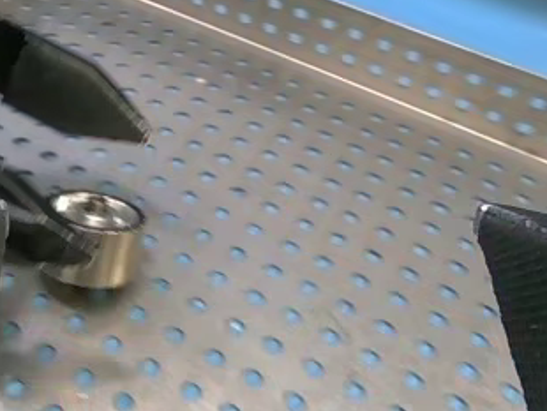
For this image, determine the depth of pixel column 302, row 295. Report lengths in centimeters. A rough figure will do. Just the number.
26
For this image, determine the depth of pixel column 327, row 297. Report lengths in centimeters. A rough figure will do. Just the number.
26
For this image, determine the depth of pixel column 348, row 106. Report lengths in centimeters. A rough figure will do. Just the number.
35
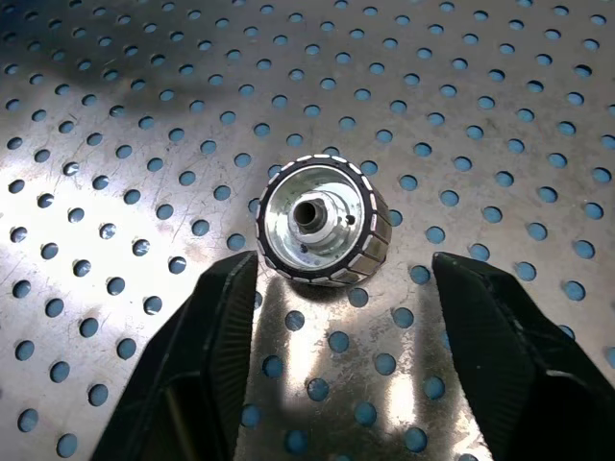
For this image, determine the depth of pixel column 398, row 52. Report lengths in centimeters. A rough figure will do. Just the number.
16
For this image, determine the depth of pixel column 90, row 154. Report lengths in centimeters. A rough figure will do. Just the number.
16
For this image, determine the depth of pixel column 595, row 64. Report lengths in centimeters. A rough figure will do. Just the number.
15
